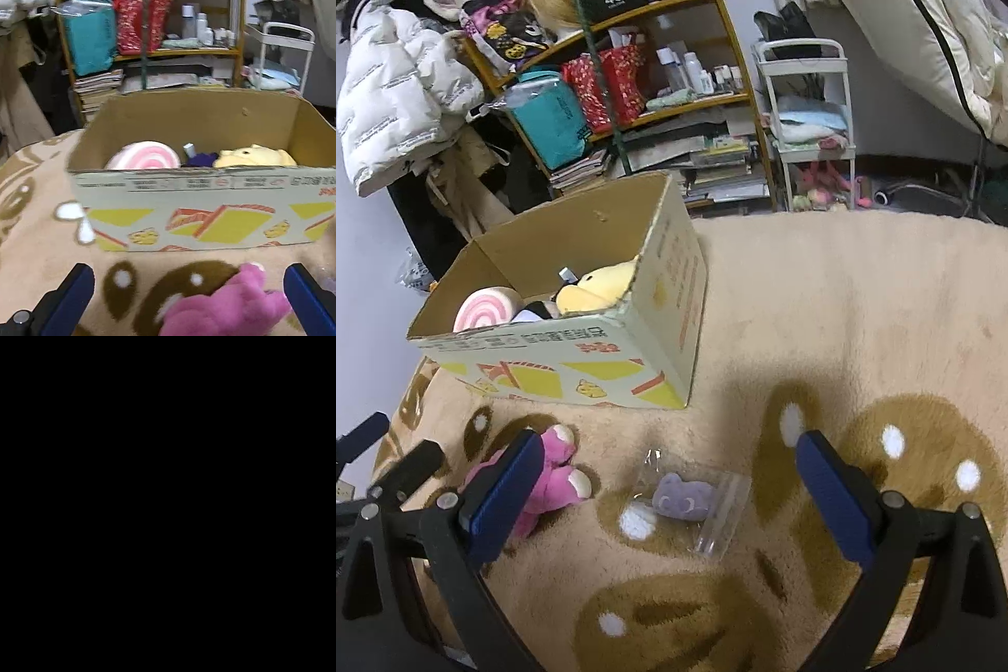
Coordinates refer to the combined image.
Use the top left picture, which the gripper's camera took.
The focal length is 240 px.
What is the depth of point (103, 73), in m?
0.797
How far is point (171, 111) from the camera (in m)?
0.274
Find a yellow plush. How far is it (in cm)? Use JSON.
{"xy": [255, 157], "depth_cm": 25.5}
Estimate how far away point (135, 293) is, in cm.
21.0
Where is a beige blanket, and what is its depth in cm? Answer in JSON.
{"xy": [19, 294], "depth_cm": 19.9}
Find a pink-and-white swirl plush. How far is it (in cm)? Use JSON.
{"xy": [147, 157], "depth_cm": 21.6}
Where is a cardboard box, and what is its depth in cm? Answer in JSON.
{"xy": [212, 213], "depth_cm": 19.5}
